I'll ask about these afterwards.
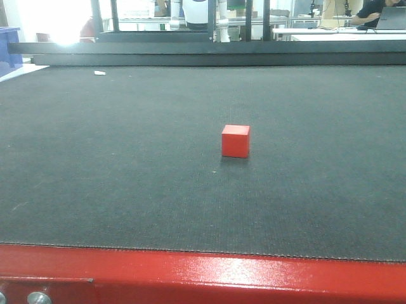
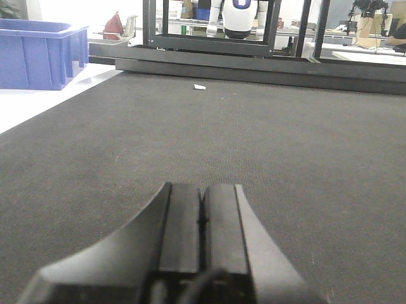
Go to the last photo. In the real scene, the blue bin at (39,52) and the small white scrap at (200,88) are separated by 42.8 cm, point to point.
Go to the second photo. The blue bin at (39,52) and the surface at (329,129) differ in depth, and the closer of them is the surface at (329,129).
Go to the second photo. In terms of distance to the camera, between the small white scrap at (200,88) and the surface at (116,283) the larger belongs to the small white scrap at (200,88).
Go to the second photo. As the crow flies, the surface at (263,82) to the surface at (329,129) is 40.7 cm.
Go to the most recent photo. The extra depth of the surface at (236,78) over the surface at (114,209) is 68.2 cm.
